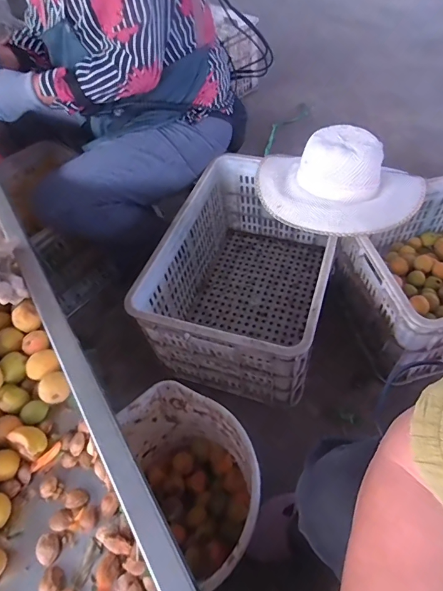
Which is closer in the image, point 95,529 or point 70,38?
point 95,529

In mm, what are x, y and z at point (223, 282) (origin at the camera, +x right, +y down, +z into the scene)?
(8, -40, 1085)

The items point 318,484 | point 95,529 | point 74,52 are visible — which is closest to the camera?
point 318,484

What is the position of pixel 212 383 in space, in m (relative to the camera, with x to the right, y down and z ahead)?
(-0.020, 0.205, 0.902)

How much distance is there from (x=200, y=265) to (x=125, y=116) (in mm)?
412

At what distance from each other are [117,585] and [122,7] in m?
0.85

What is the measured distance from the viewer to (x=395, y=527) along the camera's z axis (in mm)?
251

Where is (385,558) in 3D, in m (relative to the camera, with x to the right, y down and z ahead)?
(0.107, 0.170, 0.246)

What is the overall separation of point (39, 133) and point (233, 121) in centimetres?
67.5

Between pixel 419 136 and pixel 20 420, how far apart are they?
160.9cm

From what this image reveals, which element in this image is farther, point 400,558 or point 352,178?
point 352,178

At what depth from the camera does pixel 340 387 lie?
0.88 m

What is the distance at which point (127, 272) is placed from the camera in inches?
45.65

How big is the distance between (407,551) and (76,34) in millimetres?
955

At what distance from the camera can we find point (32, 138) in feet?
4.11

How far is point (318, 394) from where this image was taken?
88.1 centimetres

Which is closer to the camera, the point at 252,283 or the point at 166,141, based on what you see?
the point at 166,141

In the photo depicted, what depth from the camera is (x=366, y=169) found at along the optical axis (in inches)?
30.96

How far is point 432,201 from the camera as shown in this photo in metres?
0.92

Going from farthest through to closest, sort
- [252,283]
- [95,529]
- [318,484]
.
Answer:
[252,283]
[95,529]
[318,484]

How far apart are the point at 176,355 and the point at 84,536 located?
45.7cm

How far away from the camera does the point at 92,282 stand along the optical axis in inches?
43.30

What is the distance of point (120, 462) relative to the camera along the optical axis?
39.1 centimetres
